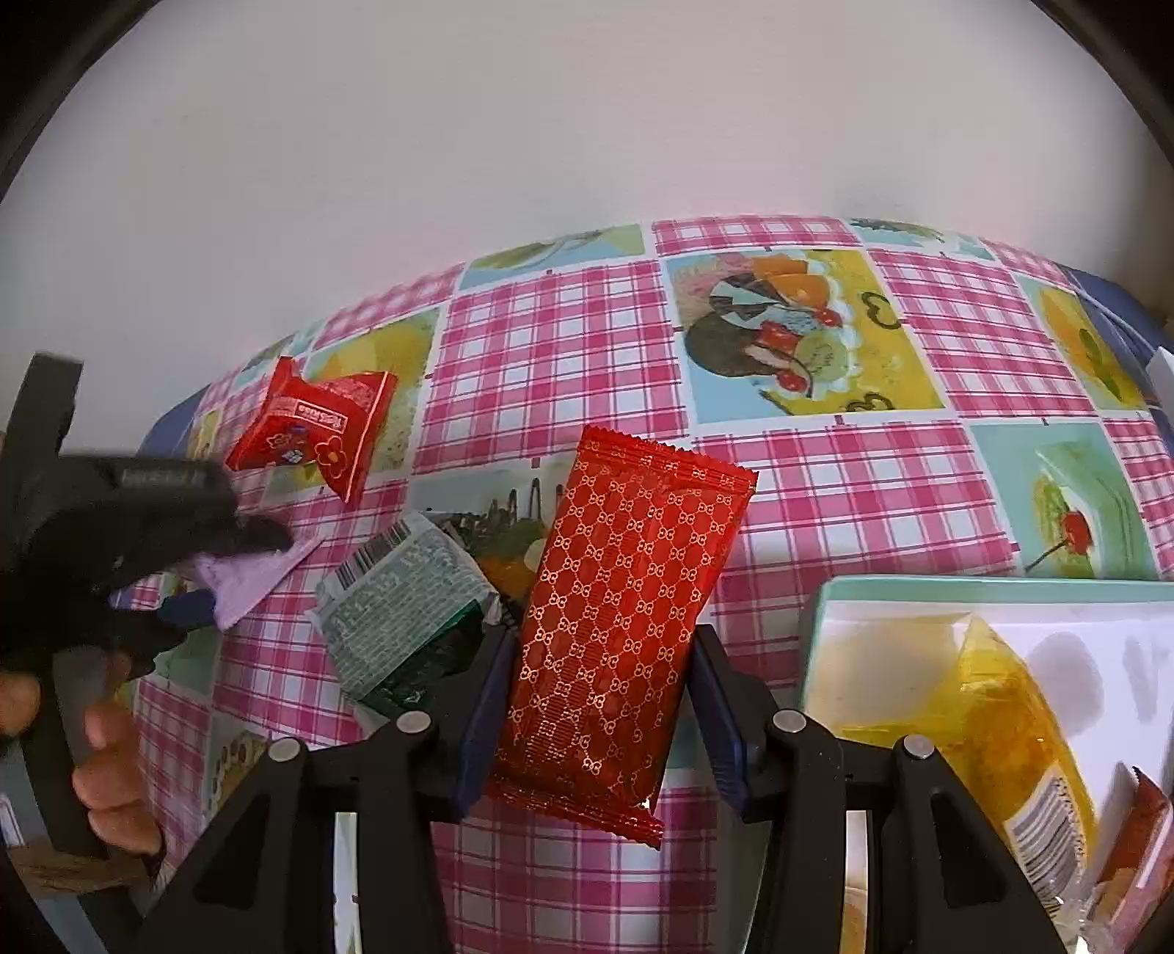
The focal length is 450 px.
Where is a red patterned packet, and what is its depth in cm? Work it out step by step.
Position in the image: (646, 525)
Edge pixels: (527, 610), (687, 653)
Span in pixels = sqrt((687 - 527)**2 + (653 - 610)**2) = 166 px
Actual span ~ 4.0 cm
Distance from the camera = focal length * actual span / span in pixels = 450 * 4.0 / 166 = 10.8 cm
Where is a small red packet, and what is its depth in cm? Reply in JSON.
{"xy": [328, 422], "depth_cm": 17.3}
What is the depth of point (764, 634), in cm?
12.5
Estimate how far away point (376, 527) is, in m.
0.18
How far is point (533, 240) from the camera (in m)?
0.25
